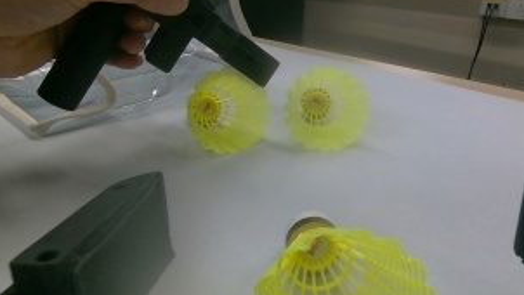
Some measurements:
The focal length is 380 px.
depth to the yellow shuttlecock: 28.5 centimeters
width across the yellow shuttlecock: 6.0 centimeters
